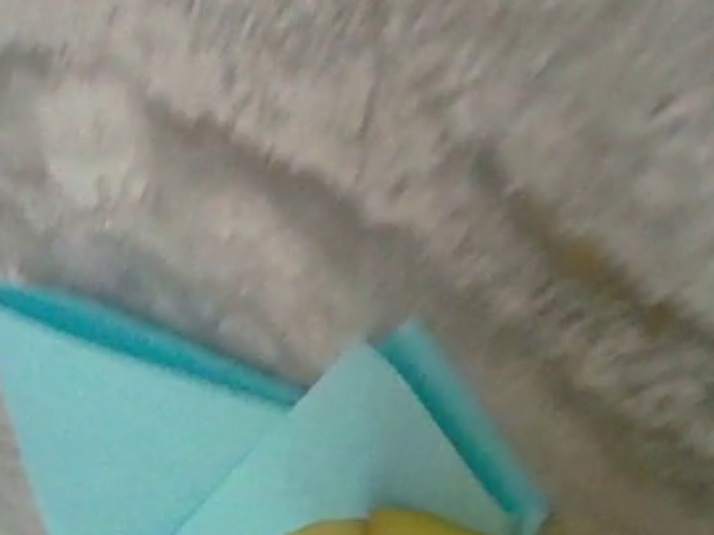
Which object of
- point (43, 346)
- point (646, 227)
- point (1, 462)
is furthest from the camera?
point (1, 462)

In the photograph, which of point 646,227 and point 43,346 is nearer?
point 646,227

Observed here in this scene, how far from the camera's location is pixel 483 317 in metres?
0.078

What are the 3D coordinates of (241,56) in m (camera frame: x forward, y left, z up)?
(0.087, 0.010, 0.018)

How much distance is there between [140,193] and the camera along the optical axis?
108 millimetres

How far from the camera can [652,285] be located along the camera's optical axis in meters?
0.066

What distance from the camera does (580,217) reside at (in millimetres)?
67

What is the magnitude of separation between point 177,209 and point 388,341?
29 millimetres

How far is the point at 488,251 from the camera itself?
75 millimetres

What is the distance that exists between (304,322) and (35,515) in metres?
0.092

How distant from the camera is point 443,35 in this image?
0.230ft

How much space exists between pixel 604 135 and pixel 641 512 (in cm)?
2.7

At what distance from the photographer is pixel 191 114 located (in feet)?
0.315

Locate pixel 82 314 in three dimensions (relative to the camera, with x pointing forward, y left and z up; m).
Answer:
(0.125, 0.033, -0.006)

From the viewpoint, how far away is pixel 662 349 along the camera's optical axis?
0.067m

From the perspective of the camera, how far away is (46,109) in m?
0.116

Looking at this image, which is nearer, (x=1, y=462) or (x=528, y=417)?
(x=528, y=417)

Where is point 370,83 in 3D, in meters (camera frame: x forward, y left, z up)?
(0.077, -0.001, 0.014)

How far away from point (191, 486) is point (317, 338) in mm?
31

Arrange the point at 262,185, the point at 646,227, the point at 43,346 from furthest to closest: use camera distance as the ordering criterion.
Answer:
the point at 43,346
the point at 262,185
the point at 646,227

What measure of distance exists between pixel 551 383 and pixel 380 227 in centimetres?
1.8

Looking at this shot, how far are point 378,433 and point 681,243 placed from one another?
0.120 ft
